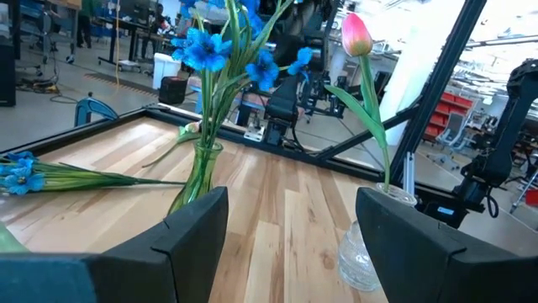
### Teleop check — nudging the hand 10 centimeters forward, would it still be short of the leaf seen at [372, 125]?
Yes

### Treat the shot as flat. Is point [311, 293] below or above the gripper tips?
Below

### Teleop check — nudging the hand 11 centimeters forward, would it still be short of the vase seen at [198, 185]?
Yes

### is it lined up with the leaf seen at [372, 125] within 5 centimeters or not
No

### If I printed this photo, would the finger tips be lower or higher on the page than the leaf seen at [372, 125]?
Lower

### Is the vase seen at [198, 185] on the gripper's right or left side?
Left

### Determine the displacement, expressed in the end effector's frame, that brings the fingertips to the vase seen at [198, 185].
Left 10.3 centimeters, then down 10.0 centimeters, then forward 21.7 centimeters

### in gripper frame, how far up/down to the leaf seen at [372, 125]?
Down 2.4 centimeters

